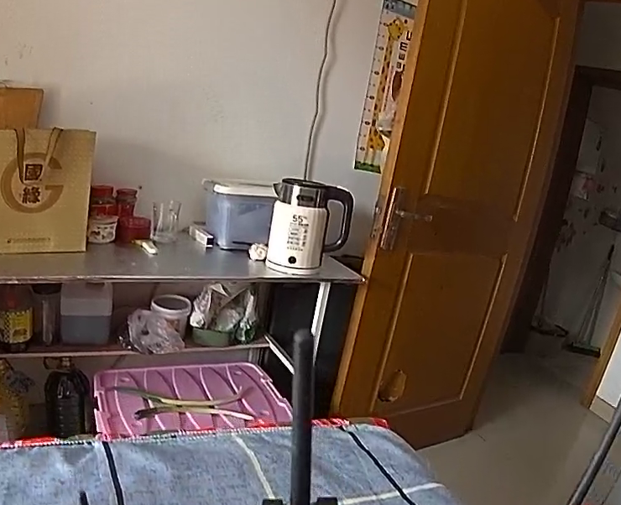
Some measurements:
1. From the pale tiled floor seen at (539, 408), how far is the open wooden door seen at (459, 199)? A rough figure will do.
About 156 centimetres.
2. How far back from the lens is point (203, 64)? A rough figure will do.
About 152 centimetres.
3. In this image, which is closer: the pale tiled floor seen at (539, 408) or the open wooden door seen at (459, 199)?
The open wooden door.
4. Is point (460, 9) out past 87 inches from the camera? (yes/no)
No.
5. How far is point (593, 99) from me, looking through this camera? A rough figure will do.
About 308 centimetres.
